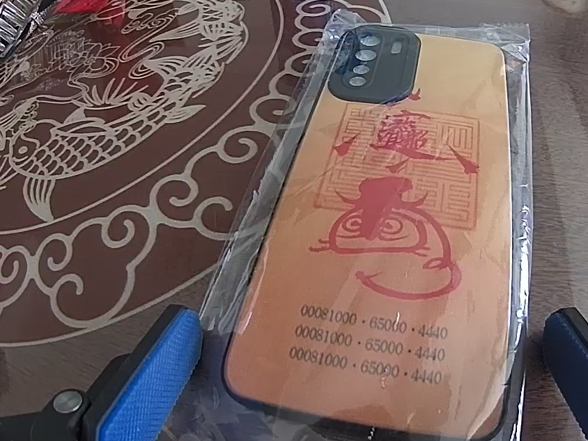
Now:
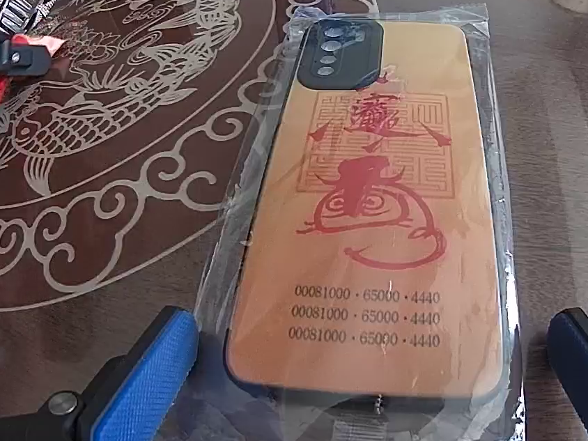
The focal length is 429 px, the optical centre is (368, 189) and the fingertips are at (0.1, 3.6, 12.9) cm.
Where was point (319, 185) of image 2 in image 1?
[338, 203]
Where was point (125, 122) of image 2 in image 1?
[129, 142]
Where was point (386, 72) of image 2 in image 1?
[419, 89]
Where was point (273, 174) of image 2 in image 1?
[291, 186]
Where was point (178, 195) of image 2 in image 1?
[191, 223]
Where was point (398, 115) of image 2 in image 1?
[426, 136]
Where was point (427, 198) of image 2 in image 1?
[447, 227]
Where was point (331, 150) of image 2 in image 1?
[354, 167]
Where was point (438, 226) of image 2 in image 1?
[455, 258]
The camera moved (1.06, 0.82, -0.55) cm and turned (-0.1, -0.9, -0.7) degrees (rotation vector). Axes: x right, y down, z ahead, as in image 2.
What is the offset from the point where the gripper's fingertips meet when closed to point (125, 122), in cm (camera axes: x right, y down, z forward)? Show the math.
In image 1: (129, 142)
Lens distortion: too large to triangulate
Estimated depth: about 16.9 cm
Right of the camera: about -11.0 cm
Down from the camera: about -3.0 cm
Offset = (right, down, depth) - fingertips = (-11.0, -3.0, 16.9) - (0.1, 3.6, 12.9) = (-11.1, -6.6, 4.0) cm
Between the fingers? no
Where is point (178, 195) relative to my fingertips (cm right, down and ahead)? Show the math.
In image 1: (191, 223)
Lens distortion: large, but it has little effect on this depth
Without the rotation = (191, 223) rotated by (0.1, 0.9, 0.7) degrees = (198, 220)
Disparity in y = 220 - 195 = 25 px
Pixels from centre = 220 - 189 = 31 px
Depth = (focal length * move down - pixels from centre * move ahead) / disparity = (429 * 0.82 - 31 * (-0.55)) / 25 = (351.78 - (-17.05)) / 25 = 368.83 / 25 = 14.8 cm
Right of the camera: about -7.1 cm
Down from the camera: about 0.2 cm
Offset = (right, down, depth) - fingertips = (-7.1, 0.2, 14.8) - (0.1, 3.6, 12.9) = (-7.2, -3.4, 1.9) cm
Between the fingers? no
